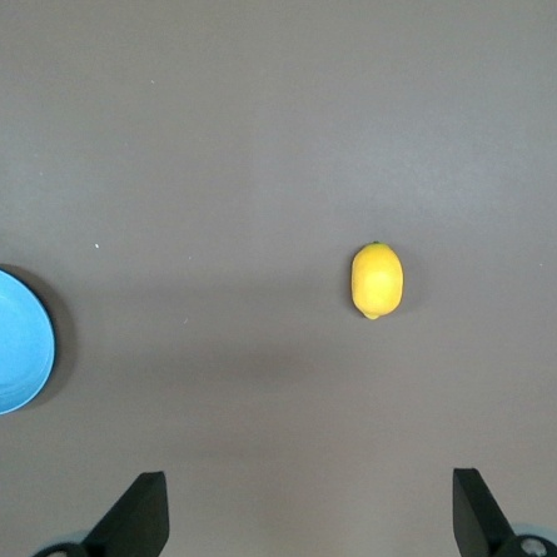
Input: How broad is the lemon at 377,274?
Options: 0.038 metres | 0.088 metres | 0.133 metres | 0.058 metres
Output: 0.058 metres
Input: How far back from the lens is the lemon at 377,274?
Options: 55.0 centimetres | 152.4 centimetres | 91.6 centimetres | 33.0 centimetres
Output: 55.0 centimetres
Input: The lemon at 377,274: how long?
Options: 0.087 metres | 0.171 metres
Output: 0.087 metres
